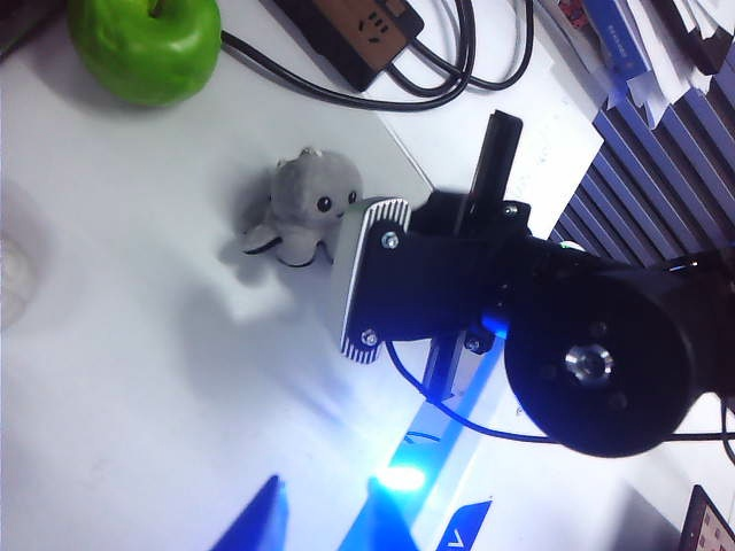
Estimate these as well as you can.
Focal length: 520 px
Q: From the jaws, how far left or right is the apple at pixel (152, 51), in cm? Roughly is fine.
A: left: 11 cm
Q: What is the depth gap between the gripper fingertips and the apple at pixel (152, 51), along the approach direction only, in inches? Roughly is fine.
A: 9 in
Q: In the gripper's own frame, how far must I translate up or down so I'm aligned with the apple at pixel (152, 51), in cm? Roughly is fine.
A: up: 5 cm
